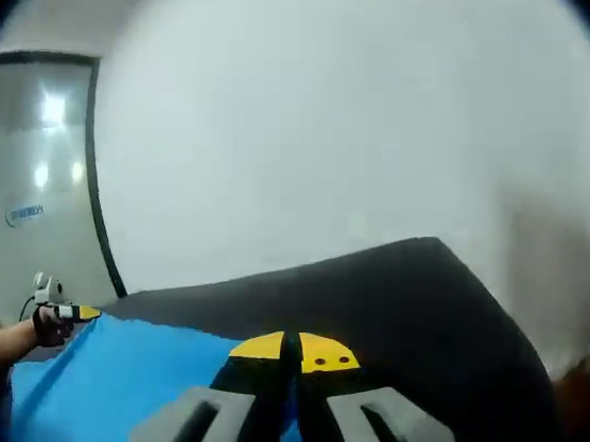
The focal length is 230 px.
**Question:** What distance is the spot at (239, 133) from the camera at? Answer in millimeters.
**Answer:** 504 mm.

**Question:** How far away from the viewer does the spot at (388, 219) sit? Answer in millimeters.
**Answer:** 426 mm.

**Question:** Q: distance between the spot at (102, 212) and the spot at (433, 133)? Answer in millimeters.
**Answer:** 1354 mm.

